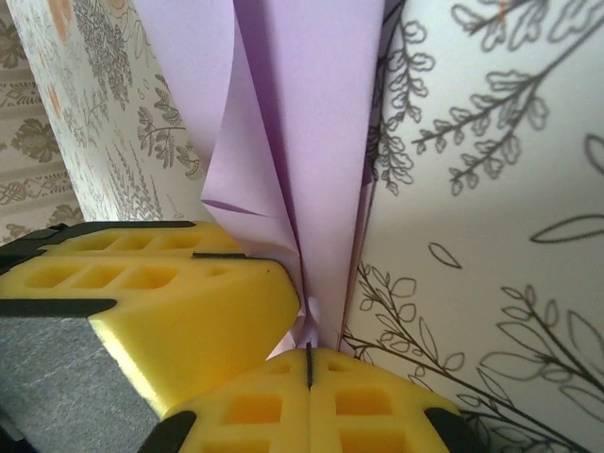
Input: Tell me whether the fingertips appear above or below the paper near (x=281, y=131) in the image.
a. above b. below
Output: b
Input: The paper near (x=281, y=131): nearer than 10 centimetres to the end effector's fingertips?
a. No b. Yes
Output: b
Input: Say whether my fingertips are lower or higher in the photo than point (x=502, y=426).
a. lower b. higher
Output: b
